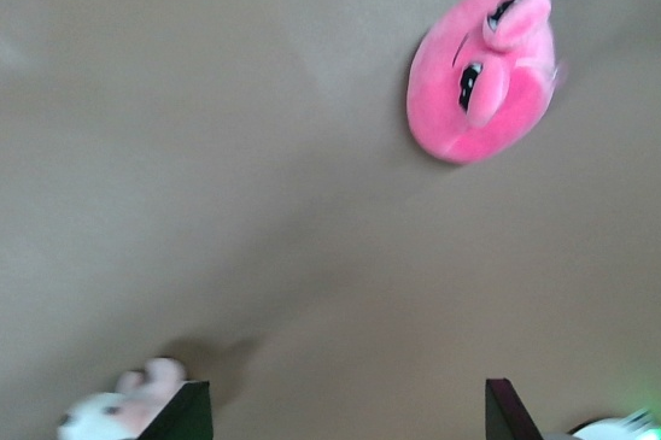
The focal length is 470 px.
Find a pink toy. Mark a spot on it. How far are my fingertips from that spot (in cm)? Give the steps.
Where the fingertips would meet: pixel (348, 387), depth ≈ 16.4 cm
Pink toy: pixel (481, 80), depth ≈ 41.9 cm
Ahead = object depth − fingertip depth = 41.9 − 16.4 = 25.5 cm
Right of the fingertips ≈ 10.3 cm
Down from the fingertips ≈ -18.3 cm
Distance = √(ahead² + right² + down²) = √(25.5² + 10.3² + (-18.3)²) = 33.0 cm
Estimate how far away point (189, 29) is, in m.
0.552
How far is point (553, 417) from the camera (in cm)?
71.4
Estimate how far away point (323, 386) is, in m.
0.680
